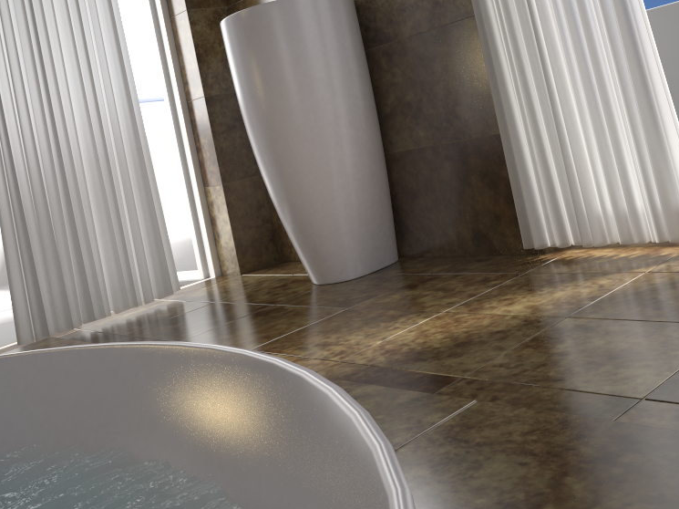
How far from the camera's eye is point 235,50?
2434 mm

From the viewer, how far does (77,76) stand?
267cm

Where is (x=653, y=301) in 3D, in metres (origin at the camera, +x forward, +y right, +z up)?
(1.67, 0.63, -0.09)

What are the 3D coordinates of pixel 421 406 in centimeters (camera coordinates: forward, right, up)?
(102, 10, -17)

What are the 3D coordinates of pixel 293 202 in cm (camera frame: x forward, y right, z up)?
(250, -14, 16)

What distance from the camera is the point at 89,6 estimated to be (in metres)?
2.71

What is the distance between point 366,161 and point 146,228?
87 centimetres

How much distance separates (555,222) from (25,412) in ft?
4.68

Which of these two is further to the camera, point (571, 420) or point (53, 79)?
point (53, 79)

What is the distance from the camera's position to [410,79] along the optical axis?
252cm

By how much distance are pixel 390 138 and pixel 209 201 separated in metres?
0.91

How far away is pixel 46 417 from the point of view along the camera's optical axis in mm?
1324

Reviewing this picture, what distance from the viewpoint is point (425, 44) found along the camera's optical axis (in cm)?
243

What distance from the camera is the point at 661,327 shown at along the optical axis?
151 centimetres

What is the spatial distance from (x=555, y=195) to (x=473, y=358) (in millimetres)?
785

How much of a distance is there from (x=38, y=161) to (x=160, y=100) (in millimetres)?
778

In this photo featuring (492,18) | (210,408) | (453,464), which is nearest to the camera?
(453,464)

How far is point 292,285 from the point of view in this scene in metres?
2.70

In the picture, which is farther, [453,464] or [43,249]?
[43,249]

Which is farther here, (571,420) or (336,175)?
(336,175)

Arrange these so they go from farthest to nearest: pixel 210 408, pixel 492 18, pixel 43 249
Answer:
1. pixel 43 249
2. pixel 492 18
3. pixel 210 408

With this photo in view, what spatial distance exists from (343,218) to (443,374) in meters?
1.04

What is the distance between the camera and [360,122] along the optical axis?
2.47 metres
